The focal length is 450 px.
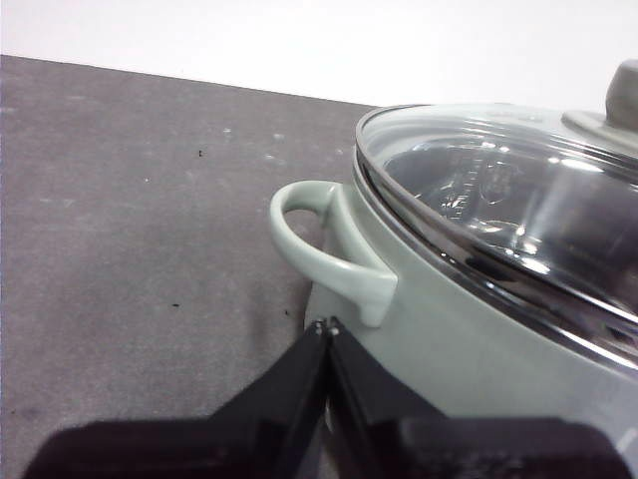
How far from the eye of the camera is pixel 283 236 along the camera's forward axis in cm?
17.1

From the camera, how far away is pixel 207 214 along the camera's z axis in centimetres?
40.0

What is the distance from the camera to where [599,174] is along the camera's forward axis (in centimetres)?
30.0

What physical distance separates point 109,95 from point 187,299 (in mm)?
417

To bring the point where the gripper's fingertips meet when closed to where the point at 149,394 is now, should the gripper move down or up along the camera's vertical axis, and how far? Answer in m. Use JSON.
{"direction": "down", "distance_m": 0.055}

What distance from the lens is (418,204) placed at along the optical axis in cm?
16.4

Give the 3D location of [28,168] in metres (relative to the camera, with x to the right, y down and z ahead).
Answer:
(-0.265, -0.064, 0.405)

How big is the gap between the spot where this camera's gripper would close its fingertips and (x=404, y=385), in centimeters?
4.5

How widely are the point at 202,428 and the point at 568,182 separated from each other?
317 millimetres

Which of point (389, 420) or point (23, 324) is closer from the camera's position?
point (389, 420)

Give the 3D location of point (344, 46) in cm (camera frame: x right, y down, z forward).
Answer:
(2.9, -31.6, 74.1)

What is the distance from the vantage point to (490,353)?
0.481 ft

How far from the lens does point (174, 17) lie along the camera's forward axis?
0.67m

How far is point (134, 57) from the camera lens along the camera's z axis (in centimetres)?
69.4

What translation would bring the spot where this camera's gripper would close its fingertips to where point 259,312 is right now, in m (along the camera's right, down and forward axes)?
(-0.045, 0.023, 0.176)

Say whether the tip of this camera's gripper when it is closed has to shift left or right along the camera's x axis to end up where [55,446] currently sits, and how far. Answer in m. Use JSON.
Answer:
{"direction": "left", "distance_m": 0.032}

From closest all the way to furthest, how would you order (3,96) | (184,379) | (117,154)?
(184,379) < (117,154) < (3,96)

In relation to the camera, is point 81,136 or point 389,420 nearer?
point 389,420

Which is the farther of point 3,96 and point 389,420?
point 3,96

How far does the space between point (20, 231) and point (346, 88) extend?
578 mm

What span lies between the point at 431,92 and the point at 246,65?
325 mm

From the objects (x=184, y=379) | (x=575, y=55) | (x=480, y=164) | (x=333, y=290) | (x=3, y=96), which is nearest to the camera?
(x=333, y=290)

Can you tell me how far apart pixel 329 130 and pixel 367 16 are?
0.22 metres

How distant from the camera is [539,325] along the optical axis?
0.449 feet

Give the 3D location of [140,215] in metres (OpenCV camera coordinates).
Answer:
(-0.155, -0.021, 0.378)

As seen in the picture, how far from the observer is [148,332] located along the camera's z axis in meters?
0.28

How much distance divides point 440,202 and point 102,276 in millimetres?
232
